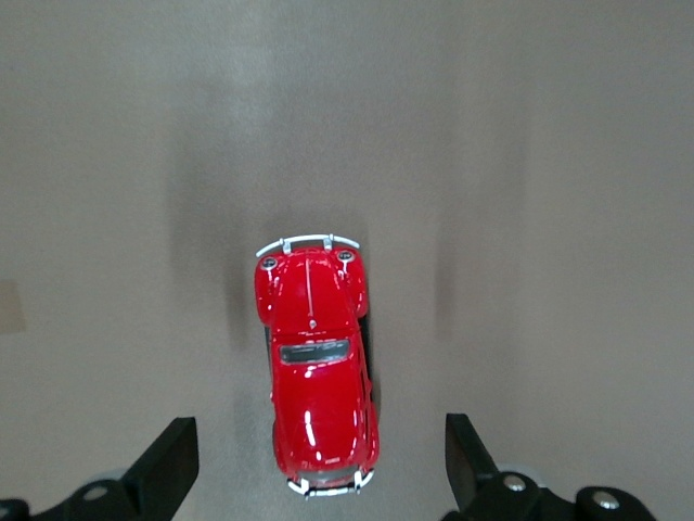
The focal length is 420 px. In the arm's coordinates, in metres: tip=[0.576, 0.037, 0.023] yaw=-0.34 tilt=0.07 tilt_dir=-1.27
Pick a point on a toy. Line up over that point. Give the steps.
Toy: pixel (311, 297)
Where the gripper would land: (324, 424)
Error right in the picture ≈ -0.003 m
Error up in the picture ≈ 0.049 m
Picture right, in the arm's axes = (cos(yaw), sin(yaw)) = (cos(-0.34), sin(-0.34)) = (0.943, -0.333)
Picture up, in the arm's axes = (-sin(yaw), cos(yaw)) = (0.333, 0.943)
Move = error right × picture right + error up × picture up = -0.003 × (0.943, -0.333) + 0.049 × (0.333, 0.943) = (0.013, 0.047) m
Target = tip + move = (0.576, 0.037) + (0.013, 0.047) = (0.589, 0.084) m
Length of the move = √(0.013² + 0.047²) = 0.049 m
Lined up before moving (within 0.02 m)? 0.049 ≥ 0.02, so no
